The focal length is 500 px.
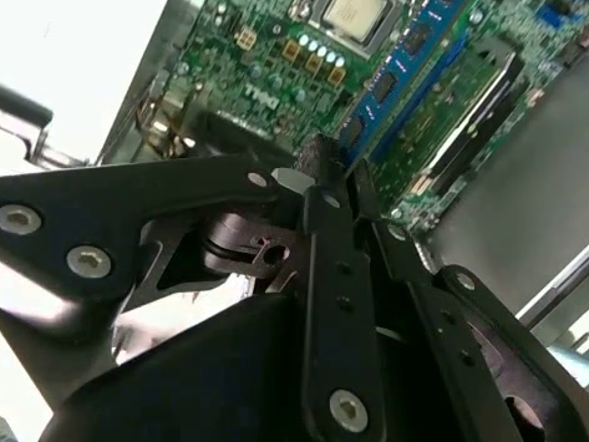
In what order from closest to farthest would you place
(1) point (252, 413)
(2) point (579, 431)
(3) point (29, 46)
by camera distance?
1. (1) point (252, 413)
2. (2) point (579, 431)
3. (3) point (29, 46)

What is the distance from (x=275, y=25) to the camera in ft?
1.073

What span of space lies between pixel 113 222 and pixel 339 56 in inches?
11.31

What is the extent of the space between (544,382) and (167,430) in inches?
3.01

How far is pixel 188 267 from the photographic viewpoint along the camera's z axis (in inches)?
4.33

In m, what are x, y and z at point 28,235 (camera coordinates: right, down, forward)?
(-0.039, 0.002, 0.073)

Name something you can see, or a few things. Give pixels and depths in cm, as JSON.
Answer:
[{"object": "processor", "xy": [356, 3], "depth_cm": 31.7}, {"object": "ram", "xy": [425, 28], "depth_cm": 14.9}]

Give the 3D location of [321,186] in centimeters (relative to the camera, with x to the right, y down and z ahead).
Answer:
(0.7, -1.0, 13.4)

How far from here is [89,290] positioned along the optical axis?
7.0cm

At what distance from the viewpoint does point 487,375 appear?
0.086 meters

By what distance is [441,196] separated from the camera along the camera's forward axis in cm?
39.7

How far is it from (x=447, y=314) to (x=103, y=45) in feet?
0.554

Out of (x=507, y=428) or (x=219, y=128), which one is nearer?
(x=507, y=428)

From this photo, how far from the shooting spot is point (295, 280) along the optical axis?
97 millimetres

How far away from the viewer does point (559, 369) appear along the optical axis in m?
0.105

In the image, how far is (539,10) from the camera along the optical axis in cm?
32.9

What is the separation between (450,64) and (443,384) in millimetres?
296

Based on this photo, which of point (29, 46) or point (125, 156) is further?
point (125, 156)
